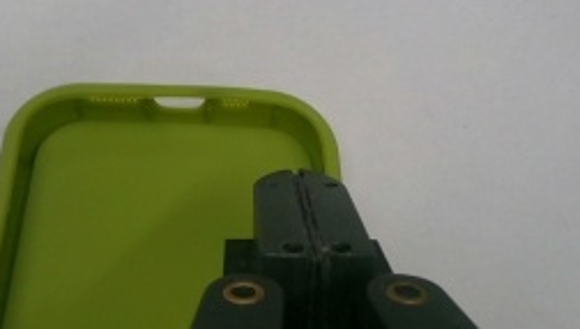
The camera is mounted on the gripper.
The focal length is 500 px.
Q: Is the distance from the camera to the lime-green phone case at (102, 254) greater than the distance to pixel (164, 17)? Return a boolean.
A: False
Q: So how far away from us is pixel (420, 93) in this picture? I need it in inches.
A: Pixel (420, 93) sits about 6 in away.
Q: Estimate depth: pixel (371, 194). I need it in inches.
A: It's about 5 in away.
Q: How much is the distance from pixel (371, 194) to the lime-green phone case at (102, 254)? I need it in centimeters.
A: ~7 cm
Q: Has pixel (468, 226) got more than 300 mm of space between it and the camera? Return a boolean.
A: False
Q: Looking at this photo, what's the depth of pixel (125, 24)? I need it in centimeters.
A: The camera is 14 cm from pixel (125, 24).
